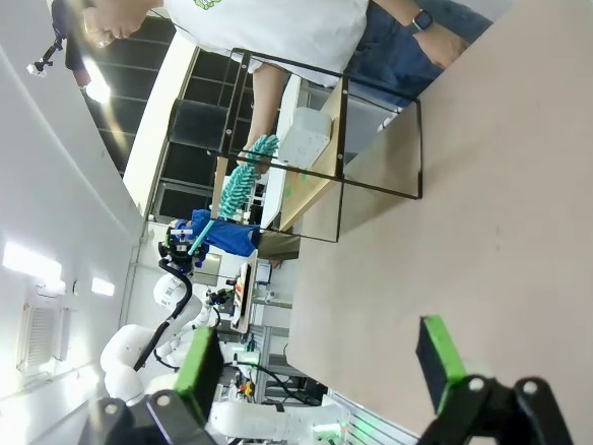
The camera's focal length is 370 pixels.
Input: Of the two, pixel (145, 46) and pixel (549, 105), which one is farther back?
Output: The farther one is pixel (145, 46).
Input: camera to pixel (4, 90) distance pls
In feet, please. Roughly is fine.
Output: Estimated at 5 feet.
Input: Looking at this photo, what's the depth of pixel (58, 188) (feet)? Roughly is fine.
Output: Its depth is about 8 feet.
